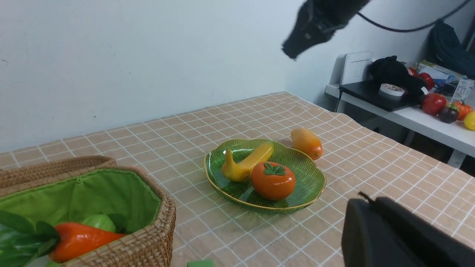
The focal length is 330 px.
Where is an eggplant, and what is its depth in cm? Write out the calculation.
Position in the image: (447, 115)
Endpoints: (442, 121), (456, 107)
Size in the image = √((456 − 442)² + (121 − 107)²) = 20 px
Physical size ≈ 7.2 cm
Depth = focal length × physical size / size in the image = 330 × 7.2 / 20 = 118.8 cm
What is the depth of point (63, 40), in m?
0.676
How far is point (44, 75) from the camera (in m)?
0.686
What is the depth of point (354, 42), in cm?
146.3
